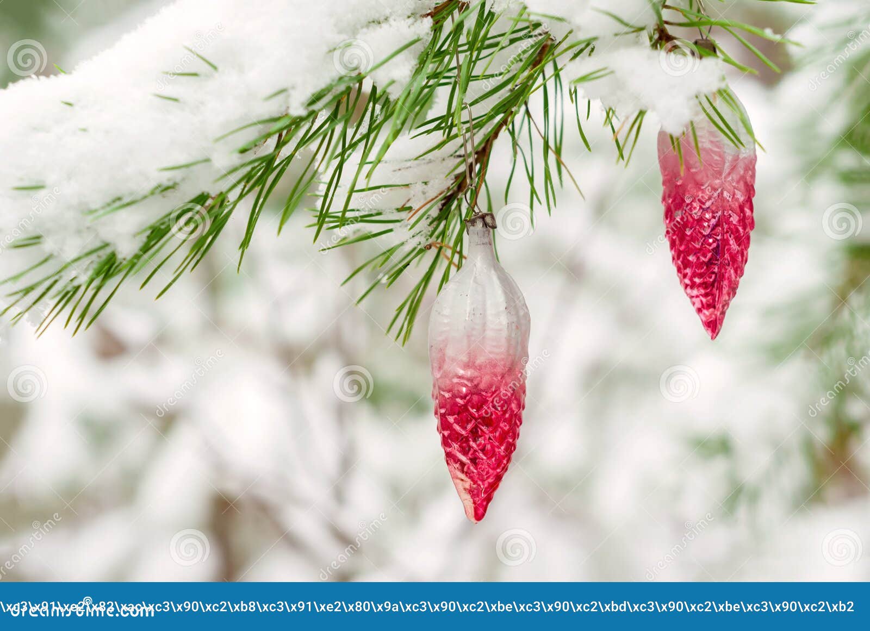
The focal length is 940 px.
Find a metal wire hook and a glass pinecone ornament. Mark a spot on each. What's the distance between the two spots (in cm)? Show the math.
Metal wire hook: at (470, 159), depth ≈ 29.6 cm
Glass pinecone ornament: at (478, 369), depth ≈ 27.1 cm
Difference across the image ≈ 6.5 cm
Depth difference = 29.6 - 27.1 = 2.5 cm
Total distance = sqrt(difference across the image^2 + depth difference^2) = sqrt(6.5^2 + 2.5^2) = 7.0 cm
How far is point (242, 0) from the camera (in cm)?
26.1
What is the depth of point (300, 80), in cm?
24.4
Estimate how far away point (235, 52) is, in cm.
25.2
